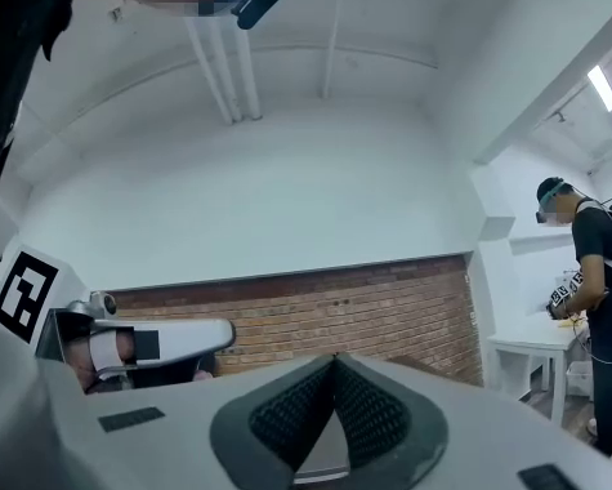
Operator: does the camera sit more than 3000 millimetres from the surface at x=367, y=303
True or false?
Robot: false
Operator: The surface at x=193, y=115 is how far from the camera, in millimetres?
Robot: 1602 millimetres
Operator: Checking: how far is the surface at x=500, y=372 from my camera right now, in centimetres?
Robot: 76.1 centimetres
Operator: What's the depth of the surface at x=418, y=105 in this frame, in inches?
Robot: 66.7 inches
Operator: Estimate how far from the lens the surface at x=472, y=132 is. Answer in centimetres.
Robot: 111.0 centimetres
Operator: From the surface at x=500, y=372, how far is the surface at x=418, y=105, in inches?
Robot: 102.9 inches
